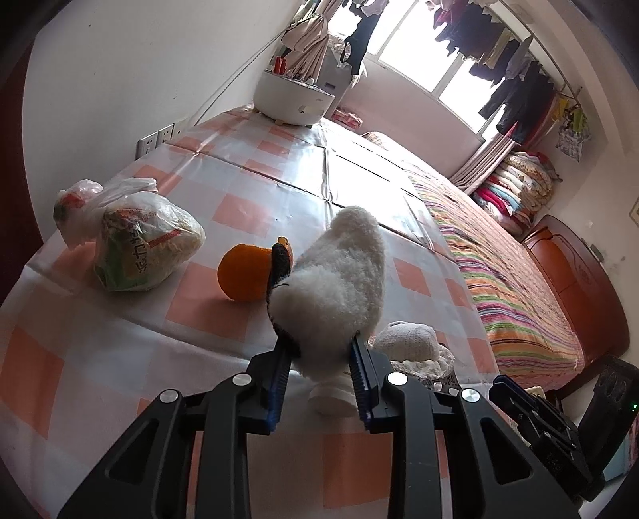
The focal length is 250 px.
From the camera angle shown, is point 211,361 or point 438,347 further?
point 438,347

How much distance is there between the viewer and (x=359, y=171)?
0.519 m

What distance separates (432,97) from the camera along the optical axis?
1982 mm

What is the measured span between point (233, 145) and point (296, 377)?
35.3 centimetres

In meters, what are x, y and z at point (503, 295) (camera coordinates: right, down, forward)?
(0.455, 0.059, 0.480)

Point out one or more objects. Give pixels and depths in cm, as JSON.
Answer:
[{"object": "orange round fruit", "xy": [243, 276], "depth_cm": 16.5}]

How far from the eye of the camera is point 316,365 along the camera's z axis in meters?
0.106

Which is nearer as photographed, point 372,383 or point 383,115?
point 372,383

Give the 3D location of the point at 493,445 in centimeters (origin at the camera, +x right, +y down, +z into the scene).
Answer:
(5.2, 5.2, 4.5)

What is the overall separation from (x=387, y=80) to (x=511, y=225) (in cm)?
203.0

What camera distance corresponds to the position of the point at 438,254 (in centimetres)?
42.5

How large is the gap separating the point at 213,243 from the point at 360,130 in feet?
8.733

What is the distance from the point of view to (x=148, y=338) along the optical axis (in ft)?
0.401

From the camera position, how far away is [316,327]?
96 mm

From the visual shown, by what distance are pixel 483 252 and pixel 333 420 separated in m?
0.659

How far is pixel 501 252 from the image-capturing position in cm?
83.5

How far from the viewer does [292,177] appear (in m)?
0.348

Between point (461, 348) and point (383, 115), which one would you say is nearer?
point (461, 348)
